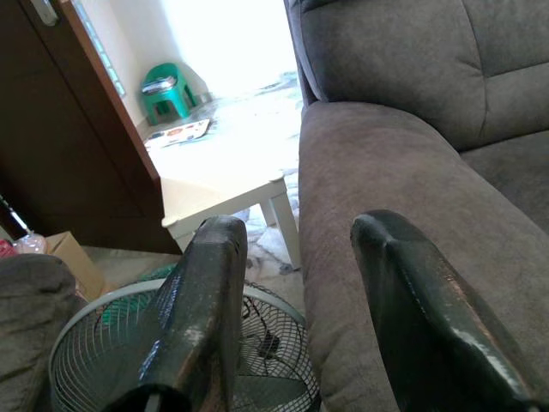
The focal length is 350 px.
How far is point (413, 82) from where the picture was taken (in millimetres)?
616

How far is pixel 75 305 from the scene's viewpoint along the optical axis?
0.51 m

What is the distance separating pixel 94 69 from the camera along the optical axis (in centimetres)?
92.1

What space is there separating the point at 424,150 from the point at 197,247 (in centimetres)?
45.7

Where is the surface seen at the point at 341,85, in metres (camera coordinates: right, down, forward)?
(0.124, -0.223, 0.656)

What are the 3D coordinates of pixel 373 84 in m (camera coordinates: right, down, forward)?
(0.177, -0.217, 0.632)

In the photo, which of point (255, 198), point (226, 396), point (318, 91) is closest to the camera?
point (226, 396)

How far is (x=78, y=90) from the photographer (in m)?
0.98

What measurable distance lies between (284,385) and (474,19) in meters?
0.67

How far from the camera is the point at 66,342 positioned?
0.38 meters

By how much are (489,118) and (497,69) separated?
8.3 cm

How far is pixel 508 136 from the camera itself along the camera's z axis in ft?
2.10

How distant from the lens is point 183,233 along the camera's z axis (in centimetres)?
88.9

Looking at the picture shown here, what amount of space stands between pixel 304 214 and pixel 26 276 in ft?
1.23

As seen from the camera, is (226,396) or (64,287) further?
(64,287)

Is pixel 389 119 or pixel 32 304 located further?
pixel 389 119

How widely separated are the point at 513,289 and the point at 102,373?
429 mm

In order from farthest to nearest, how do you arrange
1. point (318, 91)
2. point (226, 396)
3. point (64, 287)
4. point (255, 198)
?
point (255, 198) → point (318, 91) → point (64, 287) → point (226, 396)

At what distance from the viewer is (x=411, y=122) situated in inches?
23.26

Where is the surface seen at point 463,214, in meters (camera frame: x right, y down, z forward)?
(0.183, 0.010, 0.338)

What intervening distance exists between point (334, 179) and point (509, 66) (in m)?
0.44

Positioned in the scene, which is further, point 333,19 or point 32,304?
point 333,19

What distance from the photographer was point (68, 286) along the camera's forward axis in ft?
1.63
